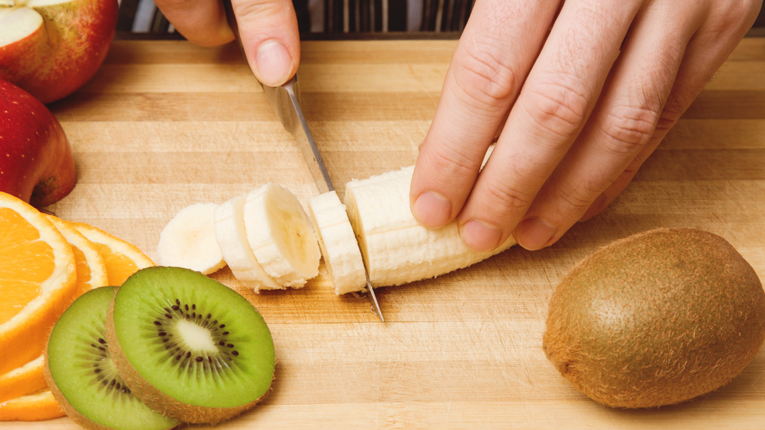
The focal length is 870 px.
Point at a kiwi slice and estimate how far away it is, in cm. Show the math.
Pixel: (190, 344)
Endpoints: (116, 294), (262, 396)
Apparent size = √((262 - 116)² + (396 - 294)²) = 178 px
Physical size ≈ 4.8 cm
Depth = focal length · physical size / apparent size = 870 · 4.8 / 178 = 23.5 cm
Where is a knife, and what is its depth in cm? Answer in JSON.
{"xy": [297, 129], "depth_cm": 31.5}
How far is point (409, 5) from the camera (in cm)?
40.8
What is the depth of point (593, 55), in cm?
23.2
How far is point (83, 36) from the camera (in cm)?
34.6
